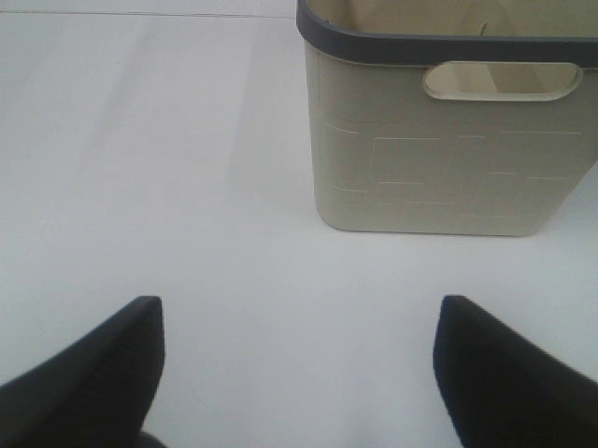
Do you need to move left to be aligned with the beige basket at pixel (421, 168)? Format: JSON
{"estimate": false}
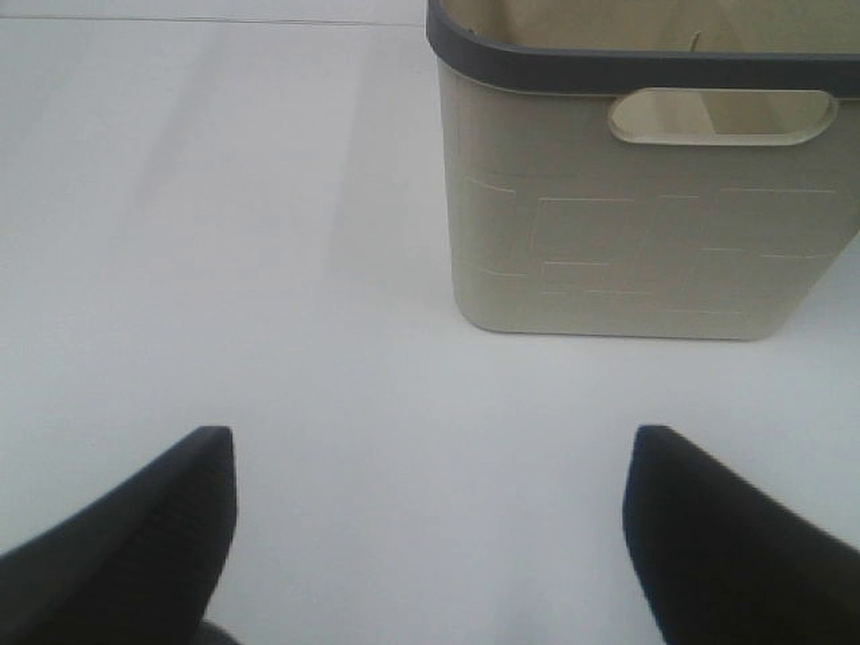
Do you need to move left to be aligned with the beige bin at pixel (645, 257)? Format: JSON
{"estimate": false}
